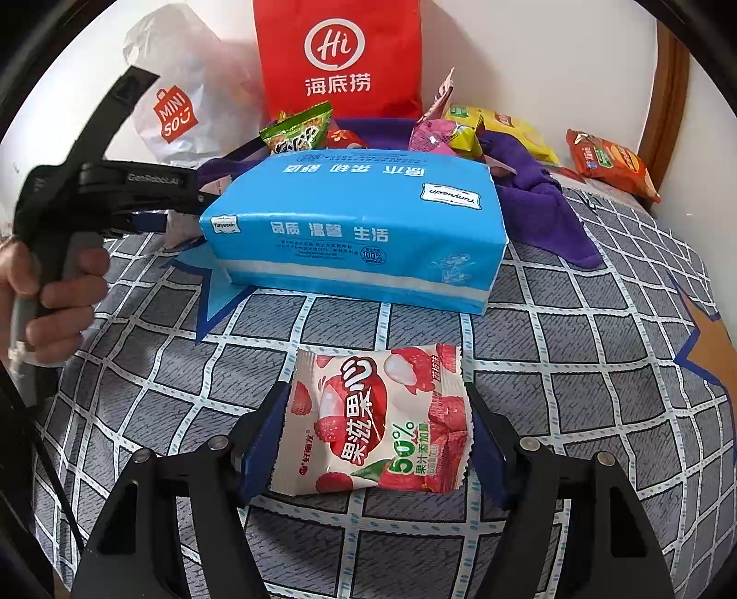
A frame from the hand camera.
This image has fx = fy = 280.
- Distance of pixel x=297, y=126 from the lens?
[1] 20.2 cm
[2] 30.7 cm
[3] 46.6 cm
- 1
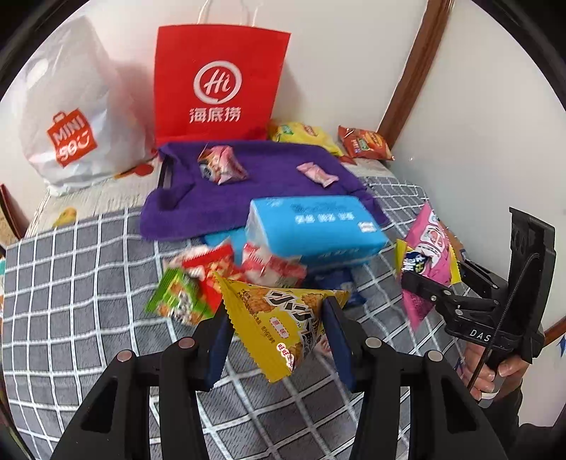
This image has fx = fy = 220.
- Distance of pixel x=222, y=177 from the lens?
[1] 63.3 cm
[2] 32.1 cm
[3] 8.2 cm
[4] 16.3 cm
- 2
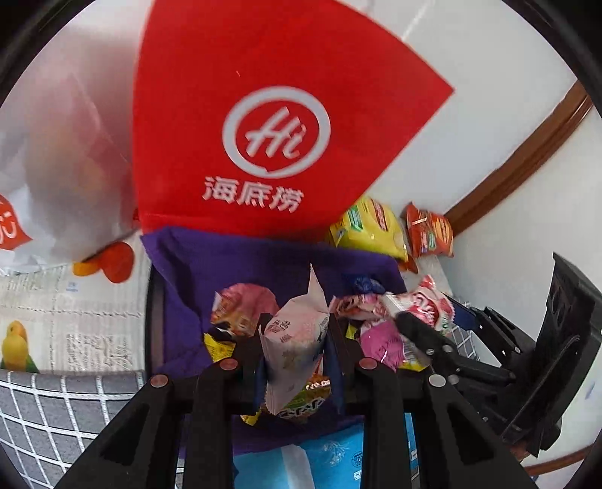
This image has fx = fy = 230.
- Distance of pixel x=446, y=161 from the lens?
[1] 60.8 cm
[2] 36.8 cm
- 2
